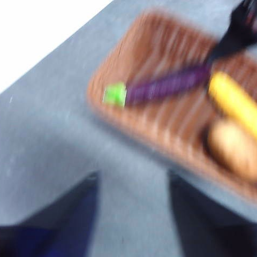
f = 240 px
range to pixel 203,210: 8.2 cm
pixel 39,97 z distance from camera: 68.8 cm
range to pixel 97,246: 7.7 cm
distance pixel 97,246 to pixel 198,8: 88.7 cm
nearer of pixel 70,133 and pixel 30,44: pixel 70,133
